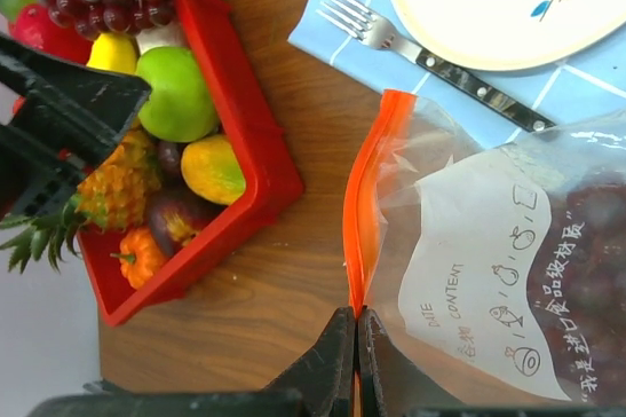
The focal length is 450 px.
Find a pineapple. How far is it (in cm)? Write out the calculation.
Position in the image: (109, 201)
Edge pixels: (8, 267), (156, 163)
Apparent span = √((156 − 8)² + (267 − 163)²) = 181 px
Physical span ≈ 17.7 cm
Depth = focal length × physical span ÷ apparent span = 450 × 17.7 ÷ 181 = 44.0 cm
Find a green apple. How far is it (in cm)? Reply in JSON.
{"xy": [177, 112], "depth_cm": 36.5}
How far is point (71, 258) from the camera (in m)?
0.641
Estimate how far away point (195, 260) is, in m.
0.406
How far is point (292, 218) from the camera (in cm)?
42.7
